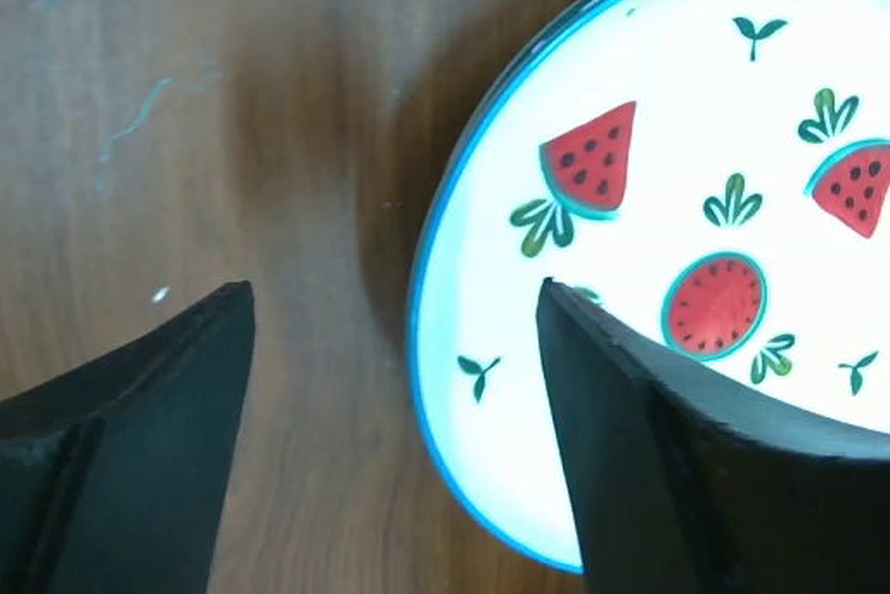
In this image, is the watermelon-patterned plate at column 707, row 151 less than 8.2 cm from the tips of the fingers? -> Nope
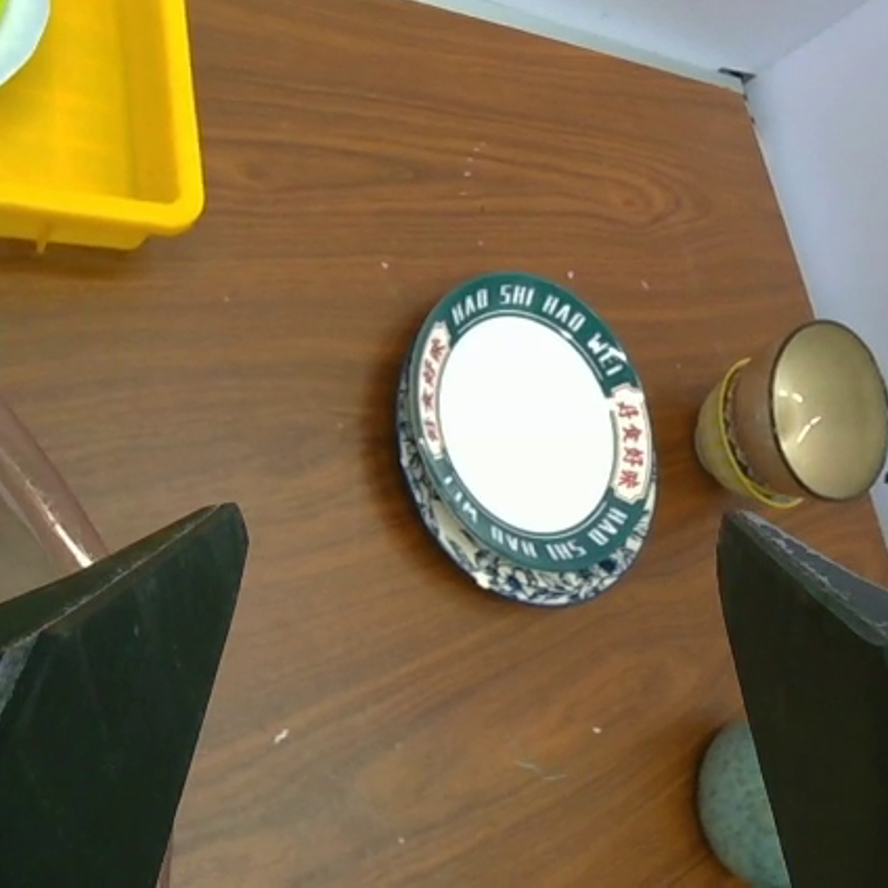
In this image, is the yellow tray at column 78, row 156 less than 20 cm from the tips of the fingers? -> Nope
